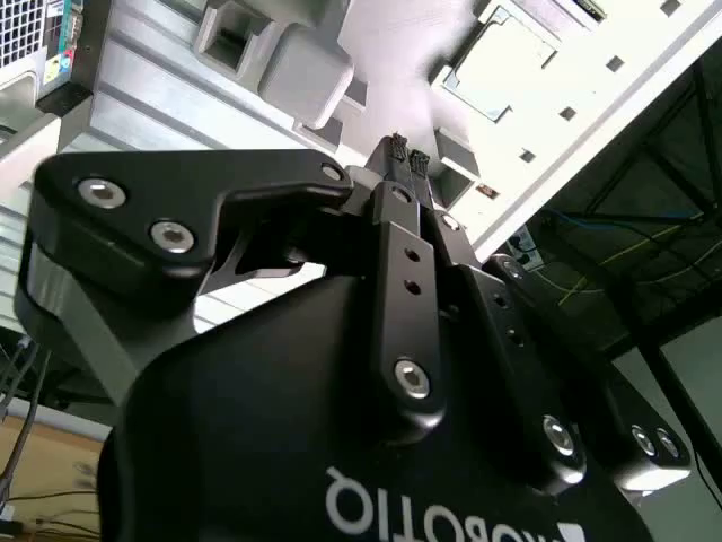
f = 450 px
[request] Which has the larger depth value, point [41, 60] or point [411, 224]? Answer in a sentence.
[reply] I'd go with point [41, 60].
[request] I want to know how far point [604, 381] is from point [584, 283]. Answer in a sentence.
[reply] I get 156.4cm.
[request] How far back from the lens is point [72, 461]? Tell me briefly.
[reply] Close to 94.7cm.
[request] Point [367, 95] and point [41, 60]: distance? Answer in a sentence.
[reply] That's roughly 19.5cm.
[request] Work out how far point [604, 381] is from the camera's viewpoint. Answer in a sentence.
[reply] It's about 10.2cm away.
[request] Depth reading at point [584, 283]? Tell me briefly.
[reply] 149.8cm or so.
